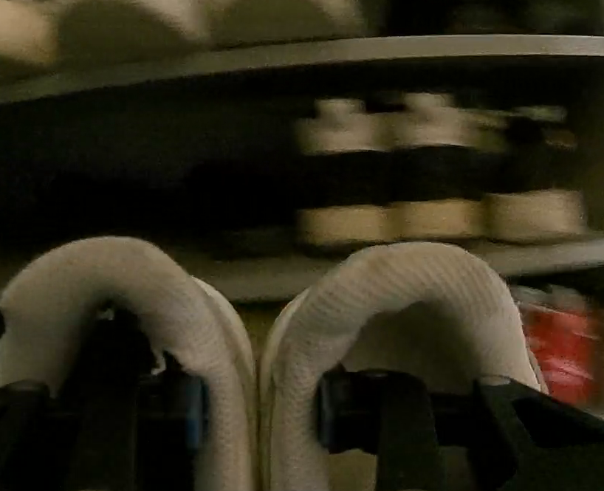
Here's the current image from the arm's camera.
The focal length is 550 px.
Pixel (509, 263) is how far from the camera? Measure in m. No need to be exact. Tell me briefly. I'd say 0.41 m.
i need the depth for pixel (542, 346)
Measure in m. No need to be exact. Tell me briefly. Roughly 0.45 m.
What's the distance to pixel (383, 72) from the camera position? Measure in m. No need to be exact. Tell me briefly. About 0.44 m from the camera.
